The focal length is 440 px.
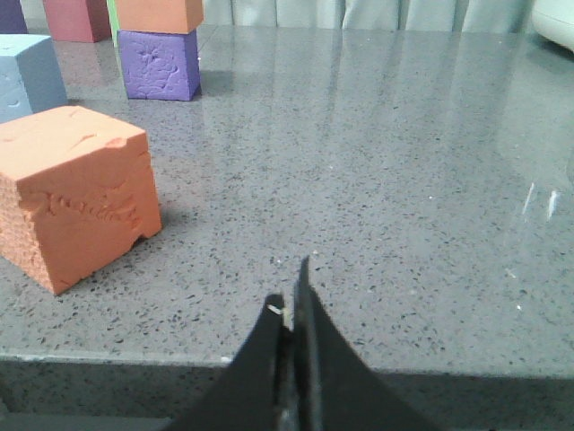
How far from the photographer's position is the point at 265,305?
0.104m

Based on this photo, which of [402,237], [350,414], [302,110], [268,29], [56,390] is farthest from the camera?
[268,29]

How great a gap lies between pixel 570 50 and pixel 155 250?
0.662 m

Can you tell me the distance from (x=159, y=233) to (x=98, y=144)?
6.2 centimetres

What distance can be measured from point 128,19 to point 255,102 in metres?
0.127

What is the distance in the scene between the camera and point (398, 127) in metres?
0.377

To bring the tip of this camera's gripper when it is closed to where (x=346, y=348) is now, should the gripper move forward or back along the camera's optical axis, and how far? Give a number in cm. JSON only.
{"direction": "back", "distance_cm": 3.2}

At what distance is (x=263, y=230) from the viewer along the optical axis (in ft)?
0.813

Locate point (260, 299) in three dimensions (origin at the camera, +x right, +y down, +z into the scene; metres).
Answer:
(-0.011, 0.043, 0.203)

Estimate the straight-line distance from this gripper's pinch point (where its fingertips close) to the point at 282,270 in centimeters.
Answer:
10.3

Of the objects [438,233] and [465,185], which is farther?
[465,185]

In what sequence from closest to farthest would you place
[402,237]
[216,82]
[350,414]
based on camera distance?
[350,414]
[402,237]
[216,82]

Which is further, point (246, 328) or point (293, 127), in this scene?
point (293, 127)

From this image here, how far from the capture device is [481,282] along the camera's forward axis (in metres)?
0.217

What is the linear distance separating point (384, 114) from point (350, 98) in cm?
4.7

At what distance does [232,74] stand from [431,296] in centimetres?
36.4

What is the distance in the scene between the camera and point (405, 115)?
1.319ft

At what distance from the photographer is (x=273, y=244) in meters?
0.237

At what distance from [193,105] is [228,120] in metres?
0.048

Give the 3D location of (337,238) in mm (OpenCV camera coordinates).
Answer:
(30, 18, 243)

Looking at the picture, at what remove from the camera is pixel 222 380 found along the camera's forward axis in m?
0.076

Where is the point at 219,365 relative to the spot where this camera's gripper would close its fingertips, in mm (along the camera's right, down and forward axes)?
(-28, 31, 58)

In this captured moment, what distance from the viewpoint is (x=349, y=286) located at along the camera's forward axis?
0.695 ft

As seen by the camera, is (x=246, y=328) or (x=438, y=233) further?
(x=438, y=233)

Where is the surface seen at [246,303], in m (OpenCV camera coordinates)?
(-0.017, 0.045, 0.201)

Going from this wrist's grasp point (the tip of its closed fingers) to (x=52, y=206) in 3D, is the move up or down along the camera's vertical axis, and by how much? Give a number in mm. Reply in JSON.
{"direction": "up", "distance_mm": 31}

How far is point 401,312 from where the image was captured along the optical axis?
0.653 feet
